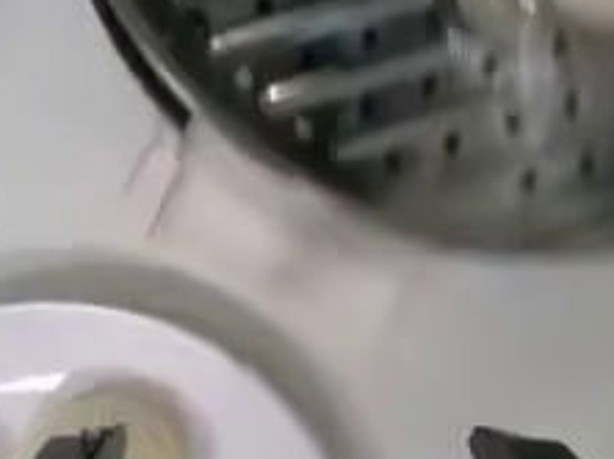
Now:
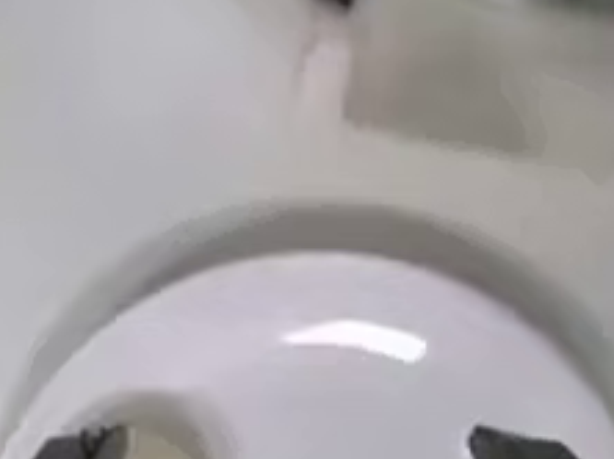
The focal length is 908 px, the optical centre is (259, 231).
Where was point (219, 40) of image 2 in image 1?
[95, 86]
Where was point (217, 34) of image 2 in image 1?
[93, 80]
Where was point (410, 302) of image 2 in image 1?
[204, 374]
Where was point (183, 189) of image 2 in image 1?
[25, 216]
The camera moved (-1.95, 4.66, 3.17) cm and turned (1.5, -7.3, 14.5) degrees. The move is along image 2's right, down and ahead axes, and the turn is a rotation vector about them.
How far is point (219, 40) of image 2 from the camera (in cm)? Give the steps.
In image 1: (95, 86)
Lens distortion: small
Without the rotation = (95, 86) rotated by (-1.5, 7.3, -14.5) degrees = (184, 143)
Disparity in y = 143 − 40 = 103 px
Pixels from centre = 143 − 231 = -88 px
Depth = (focal length × move down − pixels from centre × move ahead) ÷ disparity = (908 × 4.66 − (-88) × 3.17) ÷ 103 = (4231.28 − (-278.96)) ÷ 103 = 4510.24 ÷ 103 = 43.8 cm
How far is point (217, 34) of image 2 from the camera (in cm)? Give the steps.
In image 1: (93, 80)
Lens distortion: small
Without the rotation = (93, 80) rotated by (-1.5, 7.3, -14.5) degrees = (181, 137)
Disparity in y = 137 − 34 = 103 px
Pixels from centre = 137 − 231 = -94 px
Depth = (focal length × move down − pixels from centre × move ahead) ÷ disparity = (908 × 4.66 − (-94) × 3.17) ÷ 103 = (4231.28 − (-297.98)) ÷ 103 = 4529.26 ÷ 103 = 44.0 cm
